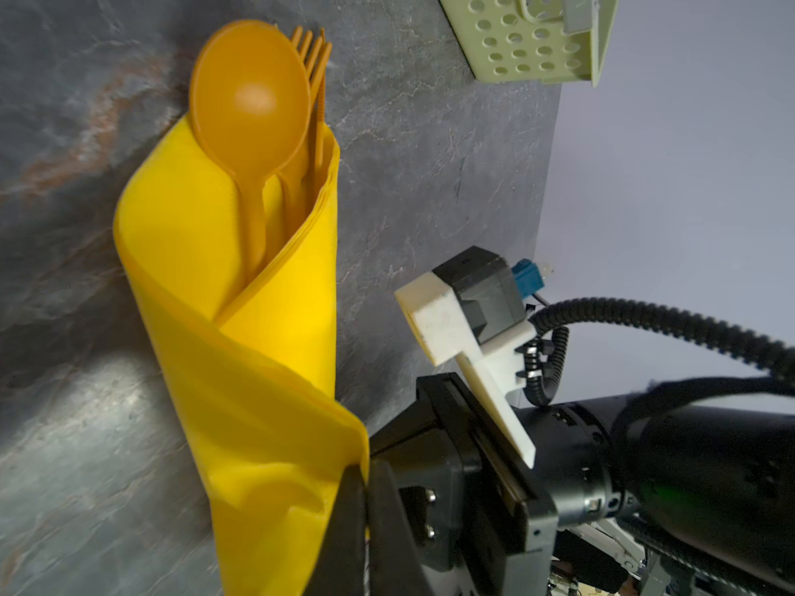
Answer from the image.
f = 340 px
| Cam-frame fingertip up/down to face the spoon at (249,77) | Up. |
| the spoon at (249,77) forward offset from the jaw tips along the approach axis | 67 mm. |
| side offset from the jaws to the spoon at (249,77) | Left 35 mm. |
